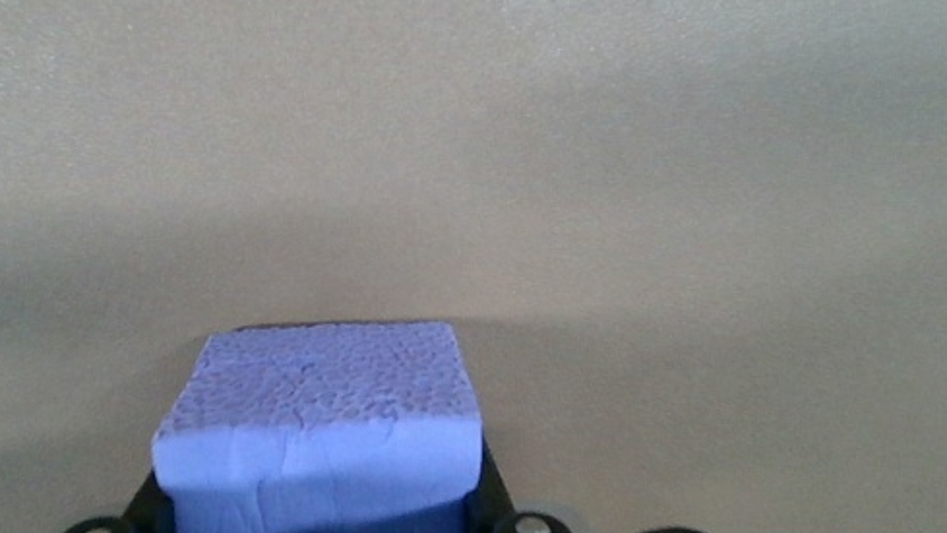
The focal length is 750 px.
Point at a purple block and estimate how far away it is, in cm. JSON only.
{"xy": [318, 448], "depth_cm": 12.2}
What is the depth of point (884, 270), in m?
0.183
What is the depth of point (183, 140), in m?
0.182
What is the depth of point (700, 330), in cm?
18.6
